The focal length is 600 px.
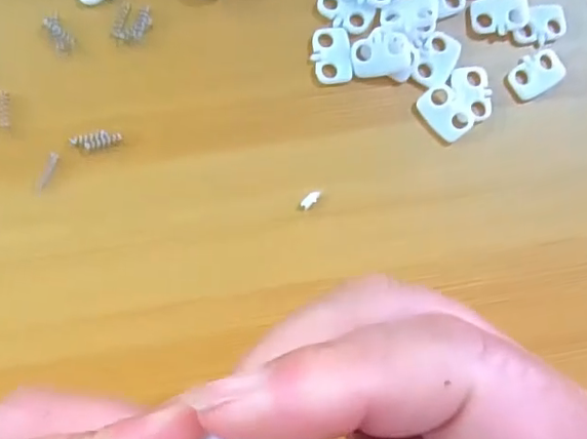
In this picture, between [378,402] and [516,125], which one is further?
[516,125]

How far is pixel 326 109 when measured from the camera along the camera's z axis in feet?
0.639

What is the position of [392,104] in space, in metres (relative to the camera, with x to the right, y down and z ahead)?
(0.032, -0.038, 0.196)

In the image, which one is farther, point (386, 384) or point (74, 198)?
point (74, 198)

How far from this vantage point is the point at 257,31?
0.195m

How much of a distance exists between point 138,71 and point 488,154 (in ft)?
0.387

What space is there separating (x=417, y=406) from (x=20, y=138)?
0.151 meters

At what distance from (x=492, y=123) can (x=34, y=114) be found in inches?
5.80

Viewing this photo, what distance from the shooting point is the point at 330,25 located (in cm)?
19.6

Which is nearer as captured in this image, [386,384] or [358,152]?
[386,384]

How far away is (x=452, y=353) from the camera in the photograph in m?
0.092

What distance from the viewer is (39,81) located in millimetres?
188

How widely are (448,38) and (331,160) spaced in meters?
0.057

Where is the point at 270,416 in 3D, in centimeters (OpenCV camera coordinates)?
(-0.3, 2.9, 8.7)

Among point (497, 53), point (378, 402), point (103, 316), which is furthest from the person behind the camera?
point (497, 53)

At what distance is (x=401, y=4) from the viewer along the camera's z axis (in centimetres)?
19.5

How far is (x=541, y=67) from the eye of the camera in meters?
0.200

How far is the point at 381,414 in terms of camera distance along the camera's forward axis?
9.0cm

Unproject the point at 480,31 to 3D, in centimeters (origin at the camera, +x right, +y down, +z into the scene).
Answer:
(6.2, -6.2, 19.9)

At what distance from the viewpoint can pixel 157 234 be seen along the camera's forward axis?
0.184m

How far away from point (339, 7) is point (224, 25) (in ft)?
0.124

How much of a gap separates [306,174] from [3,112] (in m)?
0.096

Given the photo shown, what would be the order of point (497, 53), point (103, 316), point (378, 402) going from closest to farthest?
point (378, 402), point (103, 316), point (497, 53)
